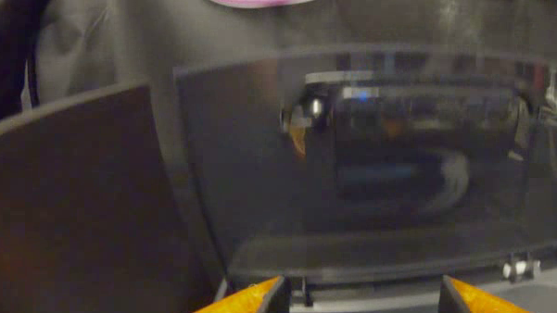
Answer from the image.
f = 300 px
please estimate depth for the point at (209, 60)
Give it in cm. It's 42 centimeters away.
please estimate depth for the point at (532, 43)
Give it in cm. It's 29 centimeters away.
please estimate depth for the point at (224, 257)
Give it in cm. It's 27 centimeters away.
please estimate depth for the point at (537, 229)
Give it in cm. It's 20 centimeters away.
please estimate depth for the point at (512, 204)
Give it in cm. It's 20 centimeters away.
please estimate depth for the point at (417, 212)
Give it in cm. It's 22 centimeters away.
